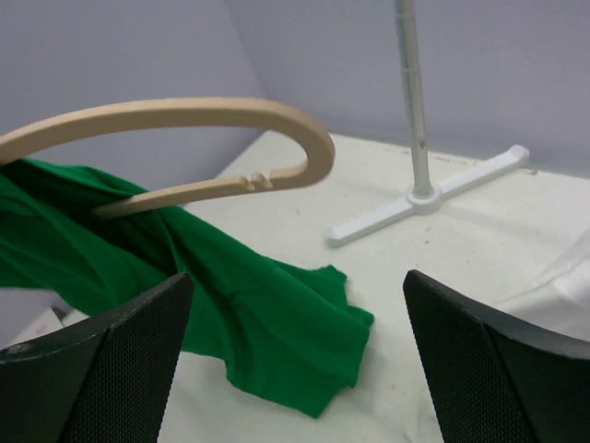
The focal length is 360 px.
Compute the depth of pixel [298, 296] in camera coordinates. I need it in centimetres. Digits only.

38.0

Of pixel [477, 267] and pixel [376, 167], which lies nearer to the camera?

pixel [477, 267]

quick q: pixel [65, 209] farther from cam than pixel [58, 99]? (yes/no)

no

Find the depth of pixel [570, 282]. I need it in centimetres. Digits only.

44.1

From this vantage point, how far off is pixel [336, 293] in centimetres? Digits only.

53.7

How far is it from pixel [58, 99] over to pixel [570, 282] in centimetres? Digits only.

88.3

